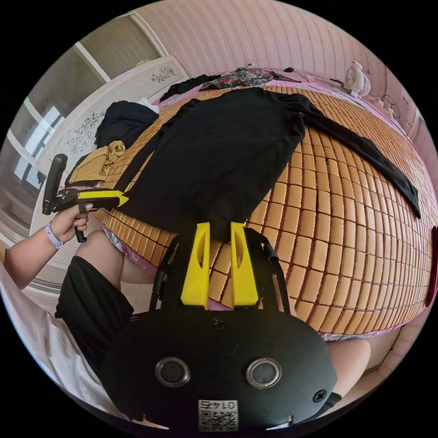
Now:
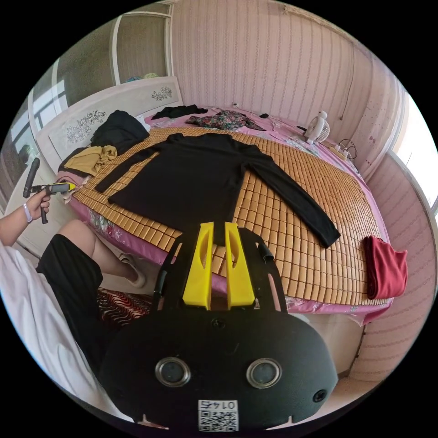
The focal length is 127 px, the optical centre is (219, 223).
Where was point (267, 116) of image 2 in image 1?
[292, 70]
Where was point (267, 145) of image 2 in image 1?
[314, 96]
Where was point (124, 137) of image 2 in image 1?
[130, 126]
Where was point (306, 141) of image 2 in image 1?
[350, 94]
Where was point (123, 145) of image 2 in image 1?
[130, 136]
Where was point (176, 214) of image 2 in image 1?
[215, 219]
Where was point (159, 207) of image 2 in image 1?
[184, 210]
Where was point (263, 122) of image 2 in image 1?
[292, 75]
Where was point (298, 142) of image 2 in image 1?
[343, 94]
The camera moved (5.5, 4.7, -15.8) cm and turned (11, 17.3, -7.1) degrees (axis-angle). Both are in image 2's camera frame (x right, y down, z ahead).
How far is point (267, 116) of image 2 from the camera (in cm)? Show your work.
Same point in image 1: (292, 70)
Lens distortion: too large to triangulate
Depth: about 100.3 cm
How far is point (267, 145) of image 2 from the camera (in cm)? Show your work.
Same point in image 1: (314, 96)
Lens distortion: too large to triangulate
Depth: about 59.0 cm
